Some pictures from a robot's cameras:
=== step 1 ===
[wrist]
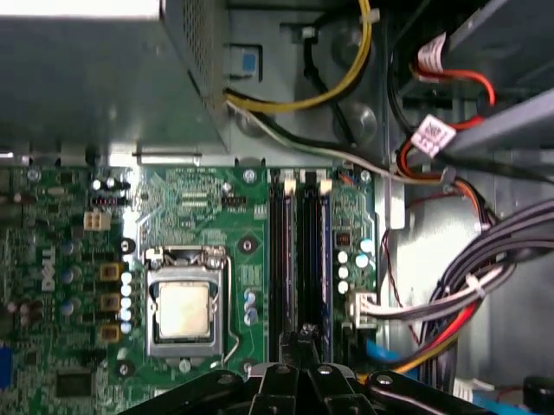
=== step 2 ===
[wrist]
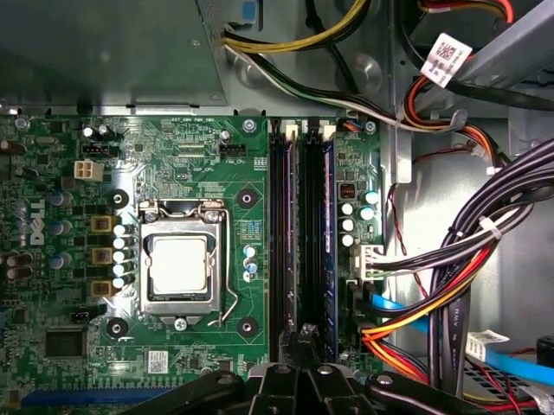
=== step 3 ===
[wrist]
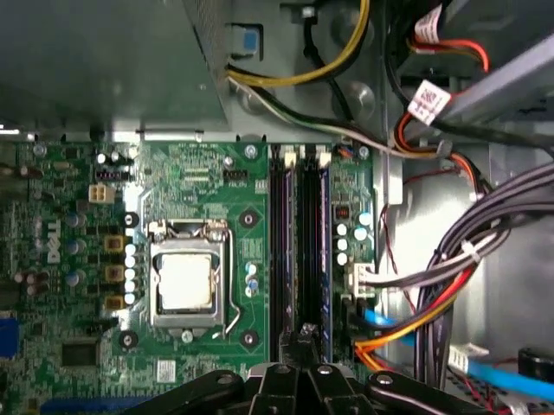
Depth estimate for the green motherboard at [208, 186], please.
Roughly 21.9 centimetres.
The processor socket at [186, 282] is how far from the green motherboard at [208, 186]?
Roughly 6.1 centimetres.
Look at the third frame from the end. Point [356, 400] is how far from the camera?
Roughly 8.6 centimetres.
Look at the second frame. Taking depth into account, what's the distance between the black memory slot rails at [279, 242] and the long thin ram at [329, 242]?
Roughly 3.0 centimetres.
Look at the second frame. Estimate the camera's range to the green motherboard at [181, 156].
Roughly 20.4 centimetres.
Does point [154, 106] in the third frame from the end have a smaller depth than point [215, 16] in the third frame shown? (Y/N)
Y.
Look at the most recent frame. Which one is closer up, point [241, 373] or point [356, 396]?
Point [356, 396].
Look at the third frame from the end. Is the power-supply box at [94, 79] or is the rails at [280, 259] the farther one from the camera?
The rails.
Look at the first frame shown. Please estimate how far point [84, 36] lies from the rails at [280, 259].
Roughly 15.5 centimetres.
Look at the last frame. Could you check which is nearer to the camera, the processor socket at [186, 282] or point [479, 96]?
Point [479, 96].
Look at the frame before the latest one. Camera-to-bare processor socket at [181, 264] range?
Roughly 19.6 centimetres.
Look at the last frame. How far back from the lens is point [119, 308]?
Roughly 20.6 centimetres.
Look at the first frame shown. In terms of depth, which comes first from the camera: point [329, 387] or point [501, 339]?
Point [329, 387].
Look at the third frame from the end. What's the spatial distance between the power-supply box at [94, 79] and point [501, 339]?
Roughly 28.3 centimetres.
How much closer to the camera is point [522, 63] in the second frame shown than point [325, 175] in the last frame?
7.6 centimetres.
